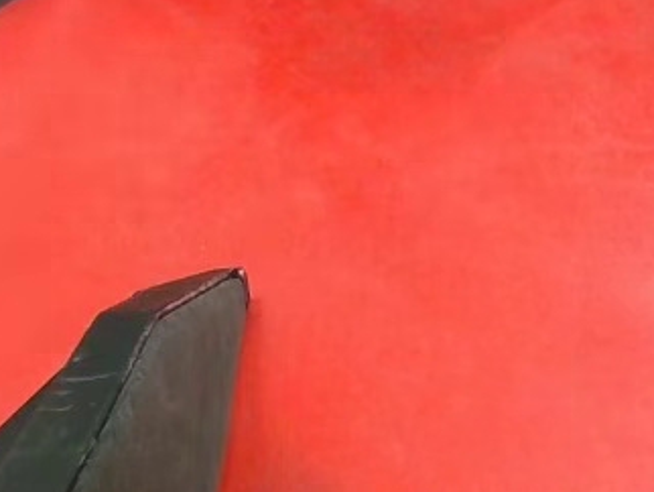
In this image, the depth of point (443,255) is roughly 11 cm.
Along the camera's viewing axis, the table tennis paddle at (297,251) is 12 cm out.
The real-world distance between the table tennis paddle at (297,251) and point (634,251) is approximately 5 cm.
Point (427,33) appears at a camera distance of 13 cm.
